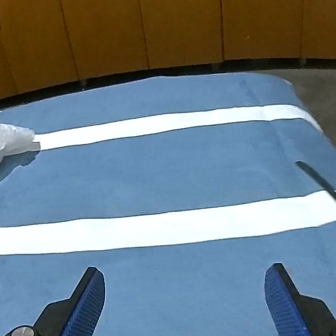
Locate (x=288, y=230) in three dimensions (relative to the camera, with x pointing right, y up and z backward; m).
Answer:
(0.078, -0.040, -0.191)

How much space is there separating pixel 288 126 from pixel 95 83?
1507mm

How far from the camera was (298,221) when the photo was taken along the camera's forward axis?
0.640 feet

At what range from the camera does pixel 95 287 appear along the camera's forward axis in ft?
0.331

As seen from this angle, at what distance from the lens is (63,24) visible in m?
1.373

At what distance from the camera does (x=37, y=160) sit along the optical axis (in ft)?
0.975

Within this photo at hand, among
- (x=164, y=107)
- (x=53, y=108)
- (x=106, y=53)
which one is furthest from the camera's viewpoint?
(x=106, y=53)

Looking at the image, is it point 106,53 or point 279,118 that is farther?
point 106,53

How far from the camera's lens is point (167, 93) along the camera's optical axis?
1.184ft

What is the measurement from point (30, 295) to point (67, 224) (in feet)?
0.206

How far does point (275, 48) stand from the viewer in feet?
4.814

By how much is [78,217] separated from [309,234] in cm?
16.6

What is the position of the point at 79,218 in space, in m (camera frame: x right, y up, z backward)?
(-0.067, -0.037, -0.228)

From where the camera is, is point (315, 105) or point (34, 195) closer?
point (34, 195)

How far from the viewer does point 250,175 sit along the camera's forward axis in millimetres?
236

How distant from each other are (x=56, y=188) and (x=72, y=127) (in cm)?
9.6

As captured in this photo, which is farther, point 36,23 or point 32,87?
point 32,87

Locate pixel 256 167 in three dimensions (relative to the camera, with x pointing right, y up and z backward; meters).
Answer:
(0.070, 0.001, -0.243)

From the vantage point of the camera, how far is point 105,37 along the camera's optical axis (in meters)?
1.431

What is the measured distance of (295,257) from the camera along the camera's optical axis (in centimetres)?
17.4

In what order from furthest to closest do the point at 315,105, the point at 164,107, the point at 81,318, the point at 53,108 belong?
the point at 315,105
the point at 53,108
the point at 164,107
the point at 81,318

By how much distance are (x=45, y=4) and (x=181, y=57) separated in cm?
73.8

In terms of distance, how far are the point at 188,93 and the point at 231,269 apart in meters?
0.231
